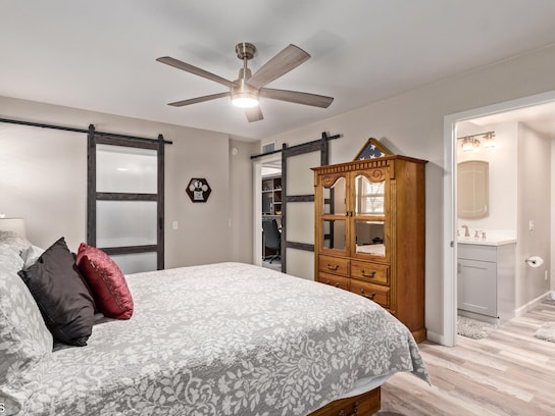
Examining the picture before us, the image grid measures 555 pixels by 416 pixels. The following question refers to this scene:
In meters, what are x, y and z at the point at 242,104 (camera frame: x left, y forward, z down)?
(0.27, 2.34, -0.78)

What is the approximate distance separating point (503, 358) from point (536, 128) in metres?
3.25

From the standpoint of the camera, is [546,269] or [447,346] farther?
[546,269]

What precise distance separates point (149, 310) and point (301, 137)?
3551 millimetres

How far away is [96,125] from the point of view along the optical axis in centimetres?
381

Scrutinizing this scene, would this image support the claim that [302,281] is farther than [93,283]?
Yes

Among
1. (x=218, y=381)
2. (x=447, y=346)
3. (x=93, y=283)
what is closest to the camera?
(x=218, y=381)

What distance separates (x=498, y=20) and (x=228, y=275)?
260 centimetres

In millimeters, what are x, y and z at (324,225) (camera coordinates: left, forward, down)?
(-552, 3749, 213)

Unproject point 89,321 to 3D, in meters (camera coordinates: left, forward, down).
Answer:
(0.83, 1.32, 0.50)

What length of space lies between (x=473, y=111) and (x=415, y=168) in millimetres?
669

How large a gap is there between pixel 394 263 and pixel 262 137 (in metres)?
3.16

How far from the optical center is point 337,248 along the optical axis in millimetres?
3574

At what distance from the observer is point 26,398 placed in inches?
36.0

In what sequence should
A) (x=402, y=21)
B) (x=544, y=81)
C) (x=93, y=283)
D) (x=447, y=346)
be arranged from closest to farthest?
1. (x=93, y=283)
2. (x=402, y=21)
3. (x=544, y=81)
4. (x=447, y=346)

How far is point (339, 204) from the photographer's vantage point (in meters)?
3.57

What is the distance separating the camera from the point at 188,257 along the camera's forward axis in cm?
456

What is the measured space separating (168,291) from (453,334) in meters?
2.69

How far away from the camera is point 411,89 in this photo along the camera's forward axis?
331 centimetres

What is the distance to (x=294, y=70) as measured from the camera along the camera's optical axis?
2.74 meters

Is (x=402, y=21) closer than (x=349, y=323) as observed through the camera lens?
No

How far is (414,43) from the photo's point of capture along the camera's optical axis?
2.39 meters

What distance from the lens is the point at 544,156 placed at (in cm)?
476
